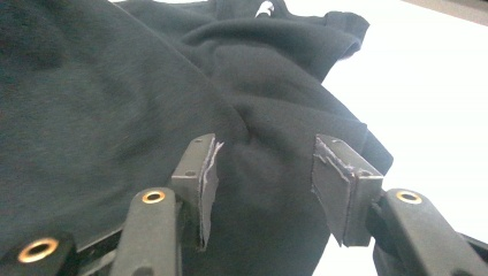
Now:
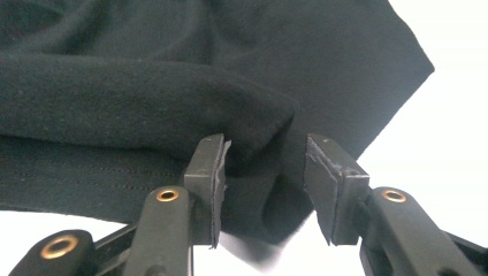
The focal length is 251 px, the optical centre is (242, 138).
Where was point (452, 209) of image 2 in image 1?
[449, 159]
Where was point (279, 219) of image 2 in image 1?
hidden
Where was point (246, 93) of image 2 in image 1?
[309, 86]
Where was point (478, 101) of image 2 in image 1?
[460, 96]
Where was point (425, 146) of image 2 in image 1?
[426, 123]
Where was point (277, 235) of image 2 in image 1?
hidden
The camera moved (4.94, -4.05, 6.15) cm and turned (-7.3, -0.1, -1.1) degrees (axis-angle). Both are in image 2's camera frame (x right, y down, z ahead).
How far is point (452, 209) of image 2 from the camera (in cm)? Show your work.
Match in image 1: (449, 159)
Lens distortion: small
Corrected for the turn = (449, 159) rotated by (7.3, 0.1, 1.1) degrees = (449, 131)
Disparity in y = 131 - 209 = -78 px
Pixels from centre = 131 - 138 = -7 px
Depth = (focal length * move down - pixels from centre * move ahead) / disparity = (251 * (-4.05) - (-7) * 6.15) / (-78) = (-1016.55 - (-43.05)) / (-78) = -973.5 / (-78) = 12.5 cm
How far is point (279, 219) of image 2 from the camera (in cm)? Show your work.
Match in image 1: hidden, so can't triangulate
Depth by eye: about 9.8 cm
